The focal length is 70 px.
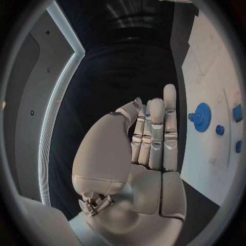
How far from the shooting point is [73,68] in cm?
108.6

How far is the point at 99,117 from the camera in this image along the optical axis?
687 millimetres

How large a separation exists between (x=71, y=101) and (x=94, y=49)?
1037 millimetres

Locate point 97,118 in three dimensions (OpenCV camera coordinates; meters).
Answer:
(-0.274, -0.040, 0.696)

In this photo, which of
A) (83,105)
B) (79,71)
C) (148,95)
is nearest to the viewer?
(148,95)

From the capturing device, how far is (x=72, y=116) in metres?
0.835

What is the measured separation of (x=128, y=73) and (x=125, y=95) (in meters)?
0.247

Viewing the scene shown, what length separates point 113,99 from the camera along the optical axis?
0.692 meters

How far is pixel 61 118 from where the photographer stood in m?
0.927

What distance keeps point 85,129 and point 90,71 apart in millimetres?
751

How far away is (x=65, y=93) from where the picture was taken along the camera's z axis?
3.459ft

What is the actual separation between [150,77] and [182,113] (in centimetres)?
53.2

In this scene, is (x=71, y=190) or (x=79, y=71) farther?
(x=79, y=71)

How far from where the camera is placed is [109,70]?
0.809 metres

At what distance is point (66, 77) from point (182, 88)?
1.732 m

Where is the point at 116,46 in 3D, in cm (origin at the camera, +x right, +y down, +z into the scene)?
(-13.3, -104.1, 90.0)

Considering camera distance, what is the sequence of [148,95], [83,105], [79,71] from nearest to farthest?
1. [148,95]
2. [83,105]
3. [79,71]

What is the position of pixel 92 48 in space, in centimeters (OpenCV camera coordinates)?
(-71.3, -135.3, 114.2)

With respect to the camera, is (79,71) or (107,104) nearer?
(107,104)

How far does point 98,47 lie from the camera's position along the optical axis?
3.481 feet

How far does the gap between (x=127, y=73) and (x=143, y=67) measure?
19.6 cm

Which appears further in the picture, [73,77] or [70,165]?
[73,77]

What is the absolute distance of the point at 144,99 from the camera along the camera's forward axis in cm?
60.4
